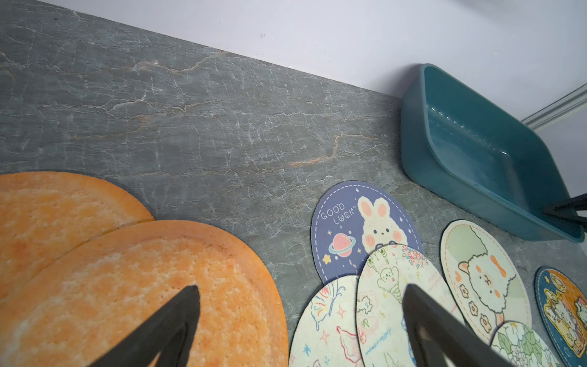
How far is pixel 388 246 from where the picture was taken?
284mm

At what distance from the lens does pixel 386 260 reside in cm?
27.5

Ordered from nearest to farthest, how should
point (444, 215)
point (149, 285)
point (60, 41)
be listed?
point (149, 285), point (60, 41), point (444, 215)

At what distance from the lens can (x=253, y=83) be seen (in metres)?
0.33

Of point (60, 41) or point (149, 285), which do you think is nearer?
point (149, 285)

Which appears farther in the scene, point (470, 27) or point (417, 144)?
point (470, 27)

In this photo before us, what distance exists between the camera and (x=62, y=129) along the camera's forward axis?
0.703 feet

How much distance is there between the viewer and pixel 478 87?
0.48 meters

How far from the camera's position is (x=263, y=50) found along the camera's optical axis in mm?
348

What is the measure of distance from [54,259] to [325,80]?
0.42 m

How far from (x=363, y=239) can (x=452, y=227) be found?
186mm

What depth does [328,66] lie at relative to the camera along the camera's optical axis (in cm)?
38.6

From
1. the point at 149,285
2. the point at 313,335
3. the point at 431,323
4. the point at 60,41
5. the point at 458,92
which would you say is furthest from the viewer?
the point at 458,92

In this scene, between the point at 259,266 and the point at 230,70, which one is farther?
the point at 230,70

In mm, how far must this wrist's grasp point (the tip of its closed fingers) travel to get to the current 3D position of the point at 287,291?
141

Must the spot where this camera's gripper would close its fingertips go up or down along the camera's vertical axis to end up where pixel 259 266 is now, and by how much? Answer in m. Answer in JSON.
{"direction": "down", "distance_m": 0.034}

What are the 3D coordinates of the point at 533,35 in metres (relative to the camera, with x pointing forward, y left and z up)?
(0.389, -0.454, 0.258)

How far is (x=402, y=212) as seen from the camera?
0.32m

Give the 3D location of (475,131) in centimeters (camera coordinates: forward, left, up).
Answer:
(48.7, -42.8, 11.0)

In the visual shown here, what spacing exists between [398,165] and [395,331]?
23.8cm

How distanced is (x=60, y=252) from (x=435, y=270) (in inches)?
16.74

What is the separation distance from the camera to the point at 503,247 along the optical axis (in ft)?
1.22

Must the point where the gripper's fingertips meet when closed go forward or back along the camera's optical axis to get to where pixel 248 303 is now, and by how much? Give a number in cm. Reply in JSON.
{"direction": "forward", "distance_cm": 10.6}

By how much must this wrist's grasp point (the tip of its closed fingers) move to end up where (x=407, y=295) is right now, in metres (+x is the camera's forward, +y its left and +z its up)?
(-0.004, -0.050, 0.003)

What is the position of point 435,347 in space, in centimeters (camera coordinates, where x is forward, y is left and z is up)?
(7.8, -5.3, -5.9)

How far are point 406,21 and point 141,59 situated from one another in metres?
0.41

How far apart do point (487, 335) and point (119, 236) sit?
46.1 centimetres
